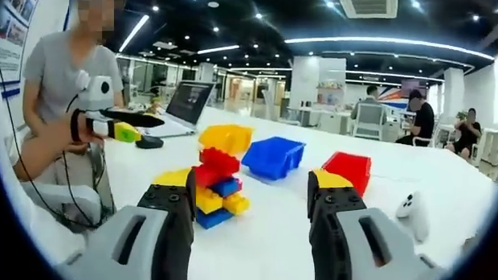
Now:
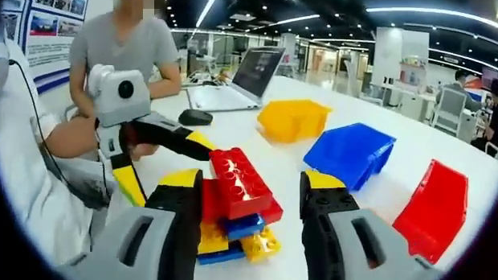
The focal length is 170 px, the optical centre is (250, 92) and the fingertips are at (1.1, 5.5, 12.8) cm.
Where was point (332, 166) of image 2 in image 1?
[262, 165]
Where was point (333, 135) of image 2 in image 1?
[259, 146]
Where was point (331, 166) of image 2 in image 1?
[261, 165]
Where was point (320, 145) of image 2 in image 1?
[251, 151]
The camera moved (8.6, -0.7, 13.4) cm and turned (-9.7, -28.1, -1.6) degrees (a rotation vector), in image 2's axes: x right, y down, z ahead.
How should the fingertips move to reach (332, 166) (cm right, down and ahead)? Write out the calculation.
In image 1: (262, 165)
Lens distortion: too large to triangulate
Depth: about 23.5 cm
Right of the camera: about 13.4 cm
Down from the camera: about 12.0 cm
Offset = (right, down, depth) - fingertips = (13.4, 12.0, 23.5) - (1.1, 5.5, 12.8) = (12.3, 6.5, 10.7) cm
Between the fingers? no
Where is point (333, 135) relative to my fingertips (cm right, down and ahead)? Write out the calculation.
In image 1: (259, 146)
Lens distortion: too large to triangulate
Depth: about 29.5 cm
Right of the camera: about 16.1 cm
Down from the camera: about 8.3 cm
Offset = (right, down, depth) - fingertips = (16.1, 8.3, 29.5) - (1.1, 5.5, 12.8) = (15.0, 2.8, 16.7) cm
Between the fingers? no
